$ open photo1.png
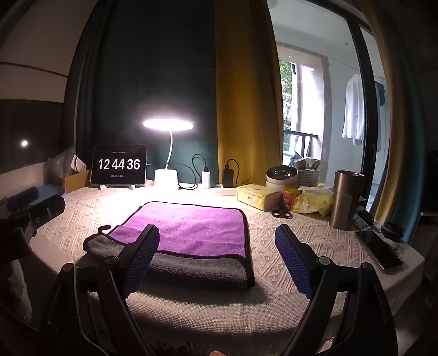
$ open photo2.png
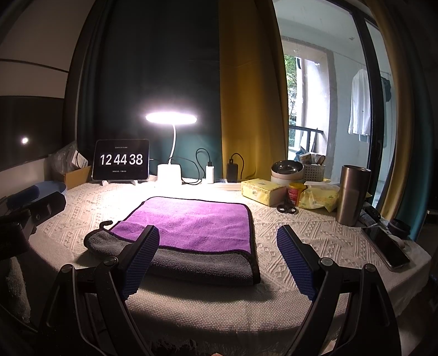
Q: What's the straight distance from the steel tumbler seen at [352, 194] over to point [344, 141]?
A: About 87.0 inches.
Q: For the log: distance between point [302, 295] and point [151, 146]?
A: About 28.1 inches.
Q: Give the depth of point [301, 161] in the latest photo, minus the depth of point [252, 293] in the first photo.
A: 15.1 inches.
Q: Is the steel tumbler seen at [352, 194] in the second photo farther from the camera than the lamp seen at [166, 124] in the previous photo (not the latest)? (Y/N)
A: N.
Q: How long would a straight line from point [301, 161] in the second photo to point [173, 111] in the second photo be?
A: About 20.9 inches.
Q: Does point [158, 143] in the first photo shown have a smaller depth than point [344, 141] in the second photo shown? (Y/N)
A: Y.
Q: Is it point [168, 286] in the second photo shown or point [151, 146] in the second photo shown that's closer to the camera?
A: Point [168, 286] in the second photo shown.
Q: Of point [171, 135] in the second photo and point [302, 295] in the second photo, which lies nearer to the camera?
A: Point [302, 295] in the second photo.
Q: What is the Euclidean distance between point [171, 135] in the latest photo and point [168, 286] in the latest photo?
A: About 22.9 inches.
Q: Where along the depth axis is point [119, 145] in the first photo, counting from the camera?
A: About 25.0 inches.
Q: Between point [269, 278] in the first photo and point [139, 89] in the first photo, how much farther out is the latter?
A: About 15.1 inches.
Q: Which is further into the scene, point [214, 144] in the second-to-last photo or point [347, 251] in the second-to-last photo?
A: Point [214, 144] in the second-to-last photo.
